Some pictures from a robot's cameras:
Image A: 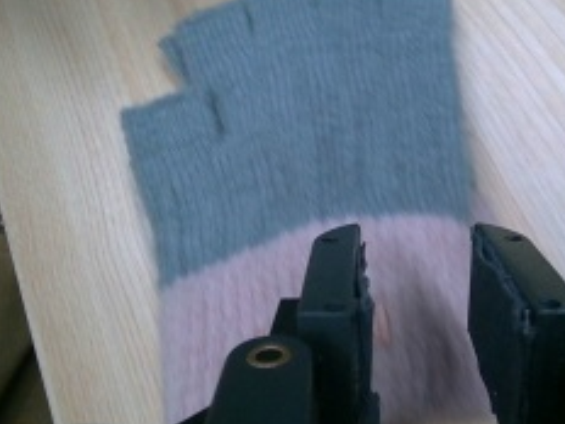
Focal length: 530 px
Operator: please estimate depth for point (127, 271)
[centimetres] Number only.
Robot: 18.1
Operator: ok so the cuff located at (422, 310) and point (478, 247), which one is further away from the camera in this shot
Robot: cuff located at (422, 310)
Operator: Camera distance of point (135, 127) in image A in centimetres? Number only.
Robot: 19.5
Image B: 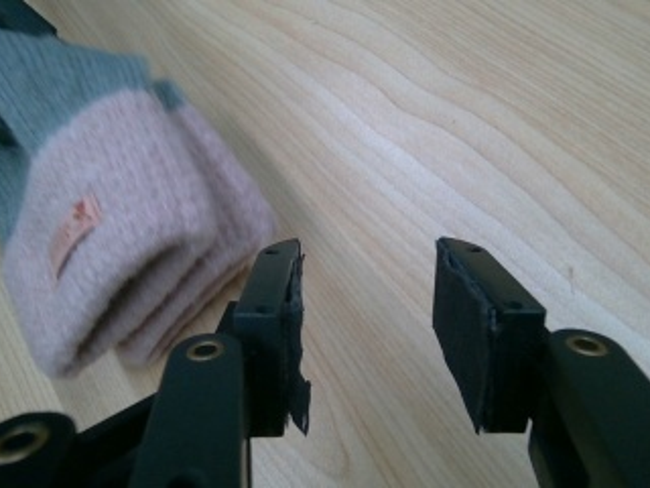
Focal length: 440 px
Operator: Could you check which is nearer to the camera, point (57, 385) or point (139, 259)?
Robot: point (139, 259)
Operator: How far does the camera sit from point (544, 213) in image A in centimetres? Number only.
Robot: 15.5
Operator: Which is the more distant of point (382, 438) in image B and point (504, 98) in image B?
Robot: point (504, 98) in image B
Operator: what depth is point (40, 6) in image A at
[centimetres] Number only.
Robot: 23.5
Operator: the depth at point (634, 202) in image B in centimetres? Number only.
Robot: 16.1
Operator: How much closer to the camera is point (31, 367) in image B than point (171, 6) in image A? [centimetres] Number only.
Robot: 5.0
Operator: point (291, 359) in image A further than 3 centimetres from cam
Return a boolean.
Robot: true
